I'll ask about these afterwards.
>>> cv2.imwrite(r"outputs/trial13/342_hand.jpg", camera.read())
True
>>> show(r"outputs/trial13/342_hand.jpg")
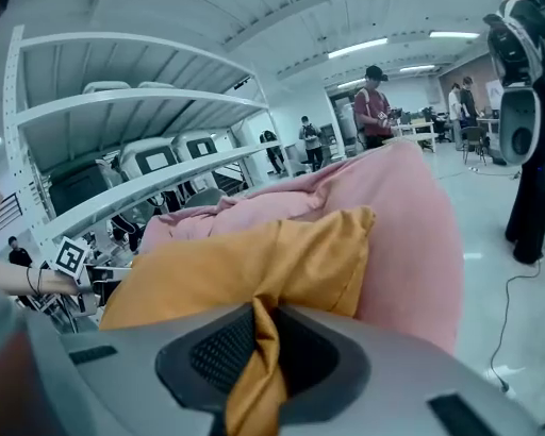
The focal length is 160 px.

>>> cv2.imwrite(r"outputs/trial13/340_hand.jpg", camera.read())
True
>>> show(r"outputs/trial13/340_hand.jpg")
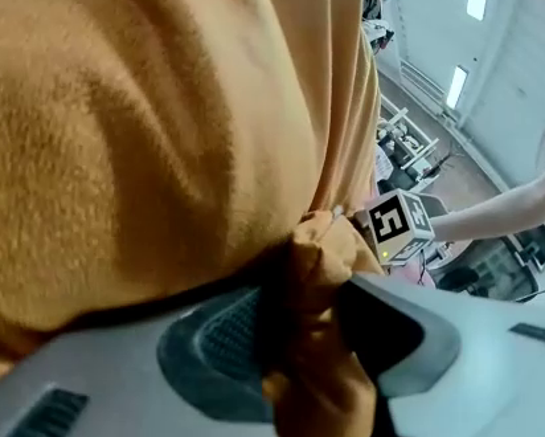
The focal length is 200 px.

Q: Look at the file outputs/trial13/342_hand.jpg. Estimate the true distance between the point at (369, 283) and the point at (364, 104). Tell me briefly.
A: roughly 2174mm
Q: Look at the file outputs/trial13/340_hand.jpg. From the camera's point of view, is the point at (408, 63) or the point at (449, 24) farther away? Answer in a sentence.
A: The farther one is the point at (408, 63).
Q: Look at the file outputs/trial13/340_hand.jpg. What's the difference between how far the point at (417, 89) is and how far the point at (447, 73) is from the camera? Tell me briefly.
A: About 1008mm.
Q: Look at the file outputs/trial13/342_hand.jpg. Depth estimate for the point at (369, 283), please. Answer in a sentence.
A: Its depth is about 112mm.
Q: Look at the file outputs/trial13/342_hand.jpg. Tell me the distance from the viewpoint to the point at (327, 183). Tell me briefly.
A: Roughly 192mm.
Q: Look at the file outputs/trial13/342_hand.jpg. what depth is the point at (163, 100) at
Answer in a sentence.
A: The depth is 680mm.
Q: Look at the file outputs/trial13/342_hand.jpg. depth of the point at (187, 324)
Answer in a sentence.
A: The point at (187, 324) sits about 66mm away.
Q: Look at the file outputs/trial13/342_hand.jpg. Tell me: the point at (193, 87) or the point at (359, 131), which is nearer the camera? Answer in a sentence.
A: The point at (193, 87) is nearer.
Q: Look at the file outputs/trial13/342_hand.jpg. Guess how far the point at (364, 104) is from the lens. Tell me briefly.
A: Depth: 1503mm.
